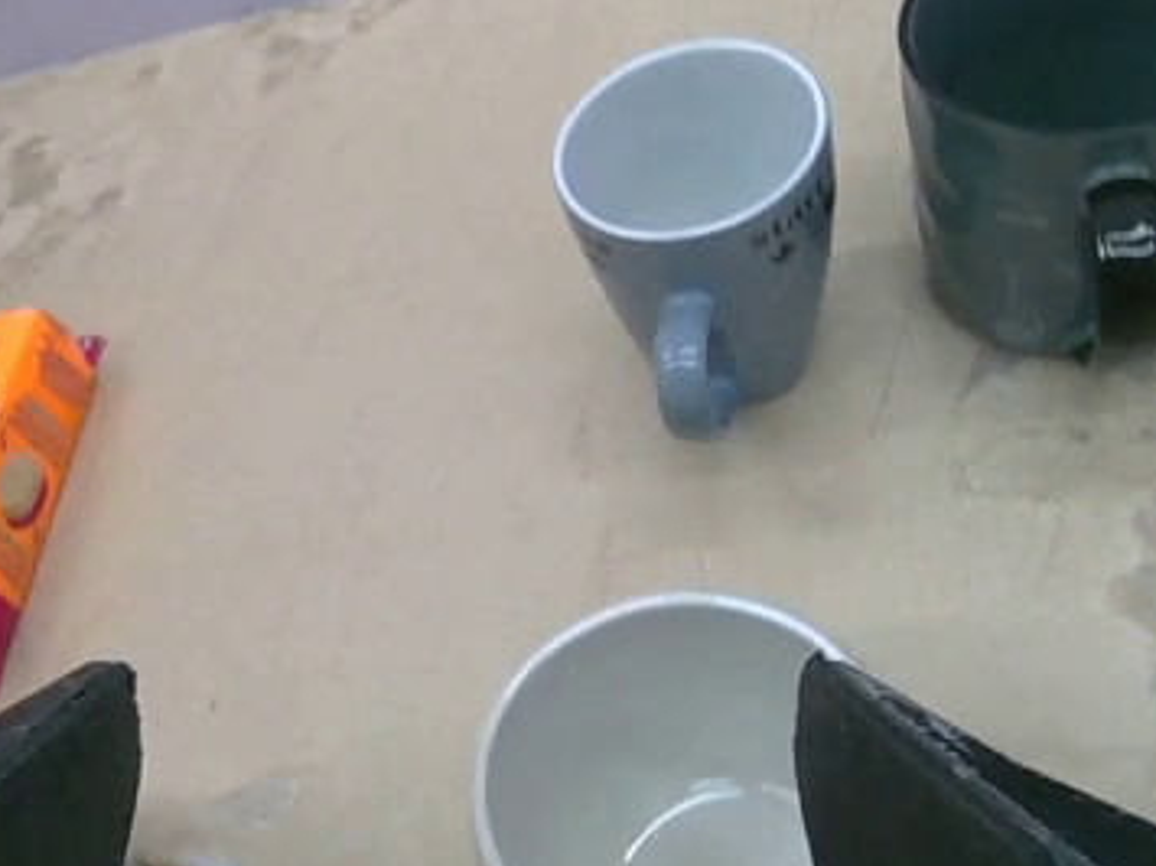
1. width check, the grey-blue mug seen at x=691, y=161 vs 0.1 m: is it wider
No
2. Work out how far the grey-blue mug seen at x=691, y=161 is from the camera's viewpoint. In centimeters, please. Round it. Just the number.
35
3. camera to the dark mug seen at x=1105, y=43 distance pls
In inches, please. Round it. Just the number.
13
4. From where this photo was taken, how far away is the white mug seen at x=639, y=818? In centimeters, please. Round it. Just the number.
31
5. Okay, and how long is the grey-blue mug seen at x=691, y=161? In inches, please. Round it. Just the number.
4
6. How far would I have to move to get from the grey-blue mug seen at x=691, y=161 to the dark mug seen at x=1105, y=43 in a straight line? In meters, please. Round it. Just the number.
0.11
